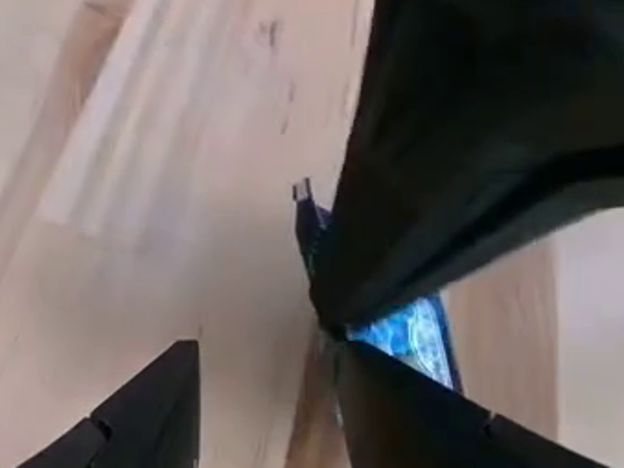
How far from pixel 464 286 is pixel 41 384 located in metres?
0.141

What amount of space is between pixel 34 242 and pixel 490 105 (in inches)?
4.93

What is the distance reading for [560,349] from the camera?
0.717 feet

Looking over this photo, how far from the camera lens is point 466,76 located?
0.100m

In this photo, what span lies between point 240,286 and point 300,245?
0.073 ft

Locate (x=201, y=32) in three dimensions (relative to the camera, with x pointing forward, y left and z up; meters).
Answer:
(0.220, 0.041, 0.074)

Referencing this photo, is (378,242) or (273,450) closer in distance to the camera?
(378,242)

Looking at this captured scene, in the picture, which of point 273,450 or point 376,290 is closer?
point 376,290

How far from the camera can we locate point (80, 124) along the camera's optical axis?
0.184 m

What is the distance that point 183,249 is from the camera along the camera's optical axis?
0.179 meters

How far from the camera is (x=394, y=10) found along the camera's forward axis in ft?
0.372

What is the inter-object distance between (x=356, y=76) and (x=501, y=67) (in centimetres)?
15.1

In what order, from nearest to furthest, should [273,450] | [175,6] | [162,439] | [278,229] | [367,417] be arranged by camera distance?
[162,439] < [367,417] < [273,450] < [278,229] < [175,6]

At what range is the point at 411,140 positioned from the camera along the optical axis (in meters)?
0.110

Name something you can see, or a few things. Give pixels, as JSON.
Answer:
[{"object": "sachet", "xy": [405, 334]}]

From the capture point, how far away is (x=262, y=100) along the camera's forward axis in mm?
217

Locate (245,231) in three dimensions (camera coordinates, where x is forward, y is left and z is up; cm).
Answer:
(19.0, 2.2, 0.1)

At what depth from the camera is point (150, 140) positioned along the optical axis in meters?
0.191
